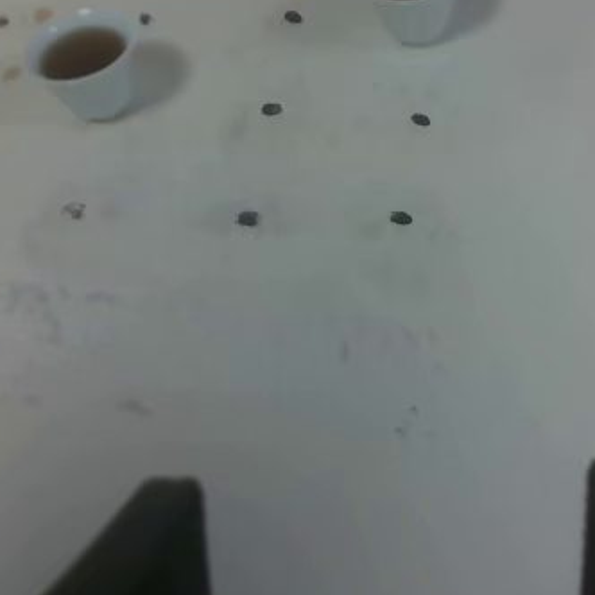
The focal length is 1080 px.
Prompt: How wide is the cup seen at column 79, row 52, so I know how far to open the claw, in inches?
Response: 2.0 in

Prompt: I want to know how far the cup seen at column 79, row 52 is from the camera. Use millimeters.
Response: 546 mm

